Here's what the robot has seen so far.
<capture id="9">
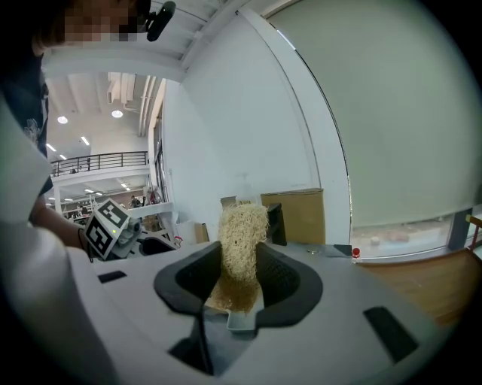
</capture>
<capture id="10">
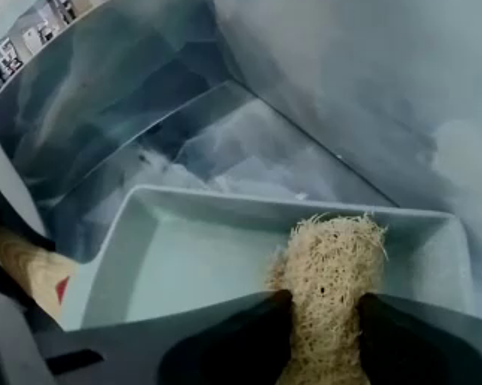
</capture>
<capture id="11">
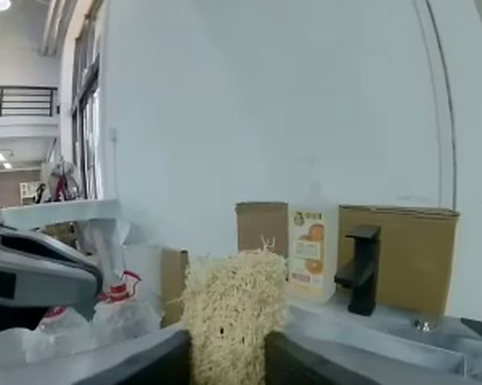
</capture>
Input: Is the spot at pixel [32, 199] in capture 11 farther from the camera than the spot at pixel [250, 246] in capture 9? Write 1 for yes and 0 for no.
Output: 1
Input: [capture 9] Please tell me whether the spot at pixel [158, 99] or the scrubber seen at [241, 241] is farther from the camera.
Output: the spot at pixel [158, 99]
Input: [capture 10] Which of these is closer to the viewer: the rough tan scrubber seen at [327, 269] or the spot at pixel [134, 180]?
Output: the rough tan scrubber seen at [327, 269]
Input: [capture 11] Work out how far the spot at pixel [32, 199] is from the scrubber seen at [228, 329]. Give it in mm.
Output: 6836 mm
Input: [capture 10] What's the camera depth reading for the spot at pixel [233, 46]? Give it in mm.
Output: 197 mm
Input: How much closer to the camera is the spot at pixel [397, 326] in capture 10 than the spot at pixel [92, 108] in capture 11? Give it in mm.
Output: 3236 mm
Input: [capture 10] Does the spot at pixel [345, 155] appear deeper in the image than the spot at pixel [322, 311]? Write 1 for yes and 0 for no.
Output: 1
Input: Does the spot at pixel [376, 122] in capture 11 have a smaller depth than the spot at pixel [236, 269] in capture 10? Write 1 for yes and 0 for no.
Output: 0
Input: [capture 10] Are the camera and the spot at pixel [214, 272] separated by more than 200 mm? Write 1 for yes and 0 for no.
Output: 0
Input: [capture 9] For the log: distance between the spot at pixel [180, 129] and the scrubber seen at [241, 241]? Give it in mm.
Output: 1623 mm
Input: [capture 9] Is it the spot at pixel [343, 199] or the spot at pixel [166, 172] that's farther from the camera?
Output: the spot at pixel [166, 172]
